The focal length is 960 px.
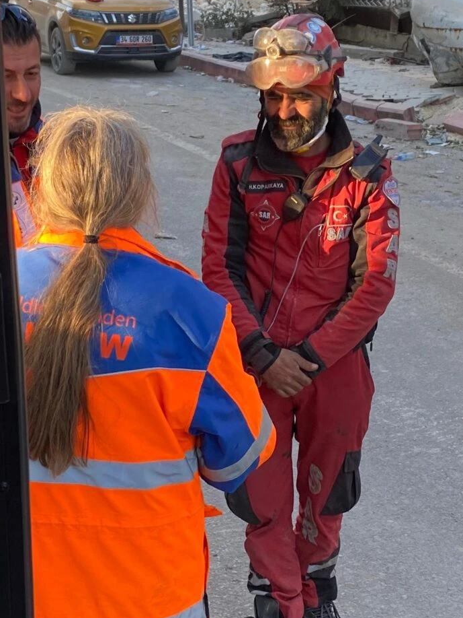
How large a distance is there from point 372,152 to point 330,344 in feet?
1.94

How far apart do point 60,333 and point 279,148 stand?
3.94 ft

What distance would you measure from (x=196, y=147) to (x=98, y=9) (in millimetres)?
5893

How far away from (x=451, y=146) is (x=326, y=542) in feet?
25.9

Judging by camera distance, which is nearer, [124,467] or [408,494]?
[124,467]

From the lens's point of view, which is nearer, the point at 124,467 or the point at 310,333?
the point at 124,467

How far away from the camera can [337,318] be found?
2.84m

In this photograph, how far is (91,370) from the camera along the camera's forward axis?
1.90 m

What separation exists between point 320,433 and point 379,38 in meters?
15.8

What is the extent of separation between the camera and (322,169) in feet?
9.29

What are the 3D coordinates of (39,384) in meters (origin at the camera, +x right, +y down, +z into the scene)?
(-0.38, 0.15, 1.90)

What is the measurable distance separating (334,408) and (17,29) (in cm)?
158

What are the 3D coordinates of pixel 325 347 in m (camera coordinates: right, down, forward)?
(0.28, 0.11, 2.81)

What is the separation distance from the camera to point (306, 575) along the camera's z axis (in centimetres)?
307

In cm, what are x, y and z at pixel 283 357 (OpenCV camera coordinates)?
(15, 14, 280)

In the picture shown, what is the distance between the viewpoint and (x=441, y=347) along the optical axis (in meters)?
5.44

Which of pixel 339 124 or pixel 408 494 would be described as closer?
pixel 339 124

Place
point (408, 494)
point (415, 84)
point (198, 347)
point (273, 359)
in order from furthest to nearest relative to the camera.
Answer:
point (415, 84), point (408, 494), point (273, 359), point (198, 347)

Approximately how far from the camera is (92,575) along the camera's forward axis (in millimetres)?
2005

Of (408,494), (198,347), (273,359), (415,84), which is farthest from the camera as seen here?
(415,84)

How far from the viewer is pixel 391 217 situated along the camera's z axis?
2836 mm

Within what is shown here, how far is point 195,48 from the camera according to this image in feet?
57.5

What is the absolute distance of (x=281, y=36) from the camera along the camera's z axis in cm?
294
